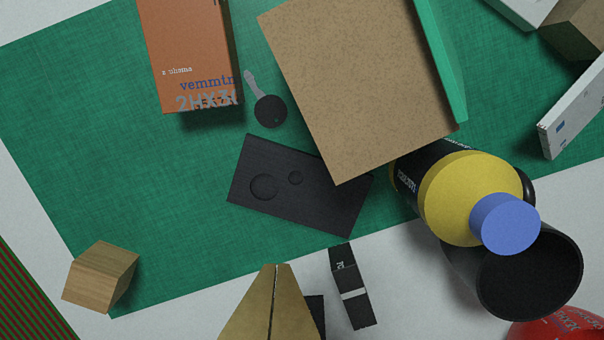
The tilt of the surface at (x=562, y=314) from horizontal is 77°.
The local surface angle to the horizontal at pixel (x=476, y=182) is 55°.
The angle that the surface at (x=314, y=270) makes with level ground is 0°.
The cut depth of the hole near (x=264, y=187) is 0.6cm.
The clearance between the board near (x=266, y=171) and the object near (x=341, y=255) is 0.6cm.
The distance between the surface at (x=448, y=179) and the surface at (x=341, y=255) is 12.5cm.
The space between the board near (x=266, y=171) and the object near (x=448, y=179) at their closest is 1.4cm.
